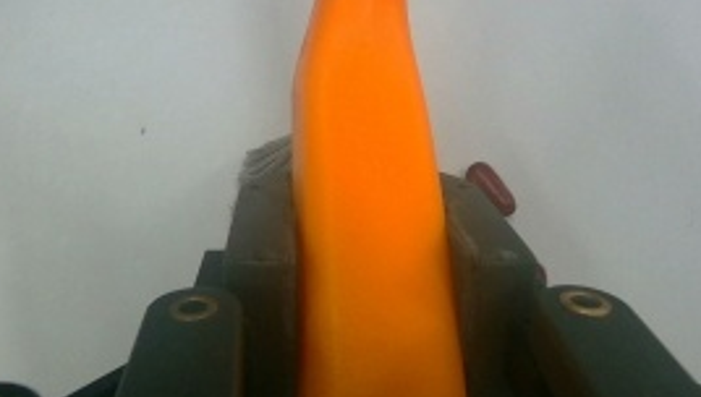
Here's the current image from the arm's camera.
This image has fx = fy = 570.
**Question:** Depth comparison between the surface at (228, 124) and the surface at (315, 317): which is farther?
**Answer:** the surface at (228, 124)

**Question:** Depth comparison between the surface at (64, 14) and the surface at (574, 202): which is farther?
**Answer:** the surface at (64, 14)

**Question:** Depth comparison between the surface at (22, 309) and the surface at (202, 121): which is farther?
**Answer:** the surface at (202, 121)

**Question:** So how far away from us is the surface at (181, 90) in this picture? Use cm. Don't use digits.
**Answer:** seventeen centimetres

**Question:** what is distance between the surface at (202, 121) and the surface at (22, 309)
Use cm. Don't use digits.
**Answer:** seven centimetres

**Question:** what is distance between the surface at (181, 90) and the surface at (64, 14)
Use cm. Don't use digits.
**Answer:** five centimetres

